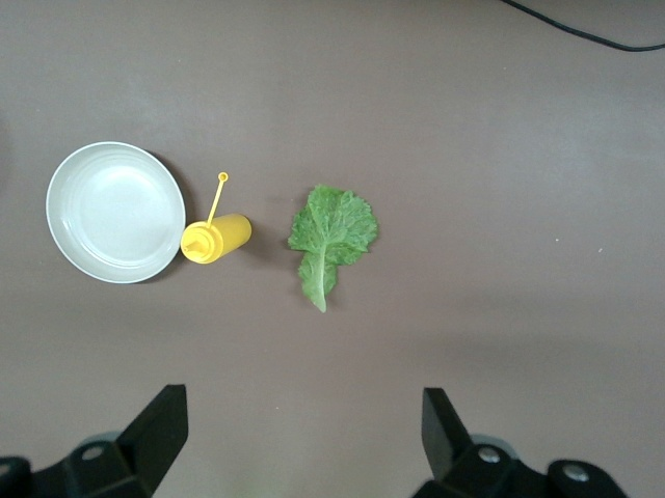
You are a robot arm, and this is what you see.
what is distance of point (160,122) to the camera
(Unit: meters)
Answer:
Depth: 0.563 meters.
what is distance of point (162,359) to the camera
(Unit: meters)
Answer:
Depth: 0.622 meters.
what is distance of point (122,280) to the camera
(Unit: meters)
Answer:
Depth: 0.579 meters.
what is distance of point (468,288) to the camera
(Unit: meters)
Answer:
Depth: 0.590 meters.
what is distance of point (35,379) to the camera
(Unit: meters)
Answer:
Depth: 0.633 meters.
